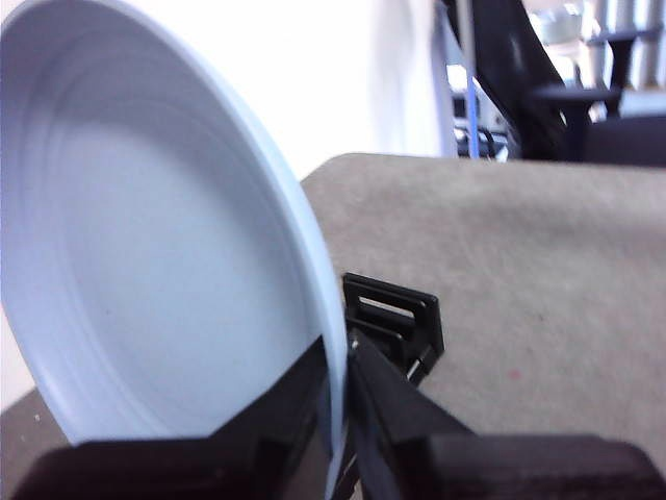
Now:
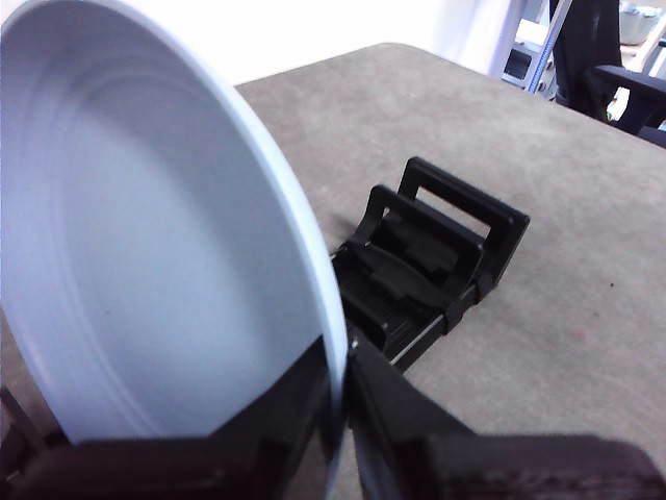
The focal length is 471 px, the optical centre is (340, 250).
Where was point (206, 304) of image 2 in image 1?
hidden
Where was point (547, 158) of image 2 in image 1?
[477, 216]
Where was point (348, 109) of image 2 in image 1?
hidden
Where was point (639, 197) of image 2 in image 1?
[560, 224]
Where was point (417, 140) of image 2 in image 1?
[366, 240]
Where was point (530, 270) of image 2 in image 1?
[470, 328]
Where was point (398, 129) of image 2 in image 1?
[349, 236]
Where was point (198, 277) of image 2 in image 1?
hidden
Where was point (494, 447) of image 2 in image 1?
on the gripper
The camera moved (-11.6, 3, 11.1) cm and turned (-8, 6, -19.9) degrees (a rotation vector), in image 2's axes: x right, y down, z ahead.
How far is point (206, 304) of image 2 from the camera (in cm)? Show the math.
In image 1: hidden, so can't triangulate
Depth ≈ 16.7 cm
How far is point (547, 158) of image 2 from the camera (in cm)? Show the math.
In image 1: (477, 216)
Lens distortion: small
Corrected for the turn = (477, 216) rotated by (8, -6, 19.9) degrees = (442, 192)
Parallax in x = 442 - 547 = -105 px
Pixels from centre = 442 - 340 = 102 px
Depth = (focal length * move right - pixels from centre * move ahead) / parallax = (471 * (-11.6) - 102 * 11.1) / (-105) = (-5463.6 - 1132.2) / (-105) = -6595.8 / (-105) = 62.8 cm
